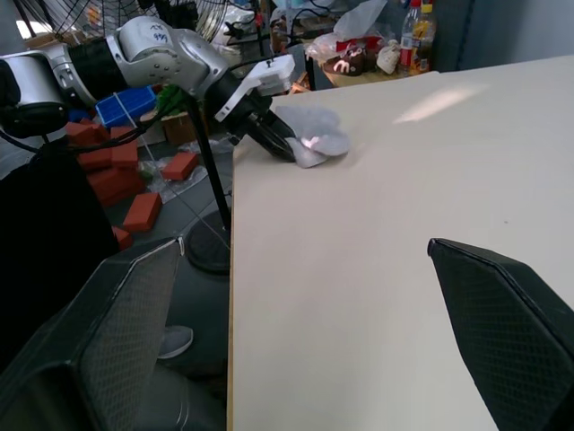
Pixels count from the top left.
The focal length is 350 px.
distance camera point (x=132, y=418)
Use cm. 7.0 centimeters
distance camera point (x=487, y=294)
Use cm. 7.5 centimeters
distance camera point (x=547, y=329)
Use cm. 5.9 centimeters
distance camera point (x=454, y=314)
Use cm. 9.2 centimeters
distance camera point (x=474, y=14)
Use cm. 93.2 centimeters
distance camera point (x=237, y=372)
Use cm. 25.0 centimeters
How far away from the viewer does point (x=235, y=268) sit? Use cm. 33.2 centimeters
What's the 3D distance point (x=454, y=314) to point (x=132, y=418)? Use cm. 8.0 centimeters
